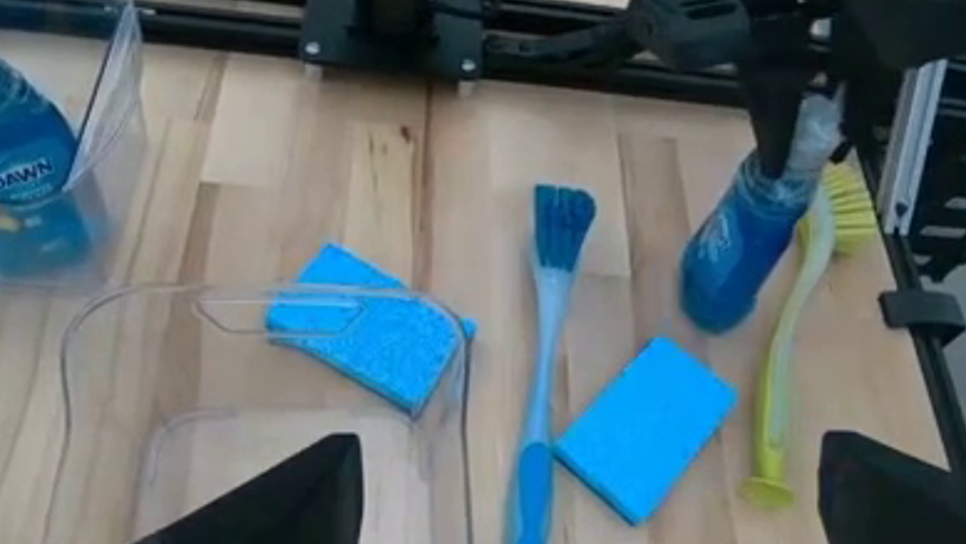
Which way should a virtual pan shift the view, left or right, so that the blue sponge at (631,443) drifts toward the centre?
(A) right
(B) left
Answer: (A)
If each half of the frame held a separate inventory, which half's inventory, right or left, would contain the blue sponge?
(A) right
(B) left
Answer: (A)
Say someone nudges the bottle at (736,249) straight away from the middle of the picture. Would it slide left or right?
(A) right
(B) left
Answer: (A)
